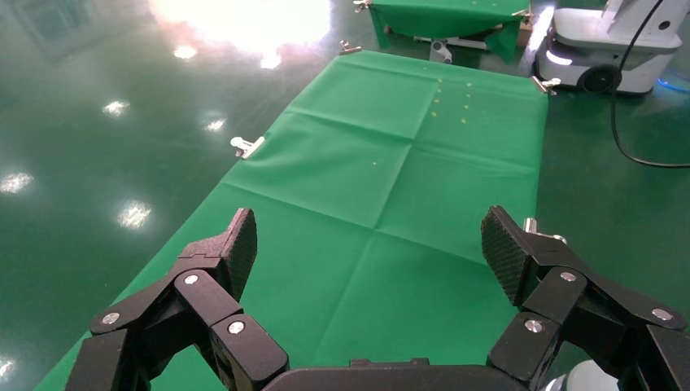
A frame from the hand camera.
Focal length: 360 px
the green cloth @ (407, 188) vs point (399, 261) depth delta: 0.104m
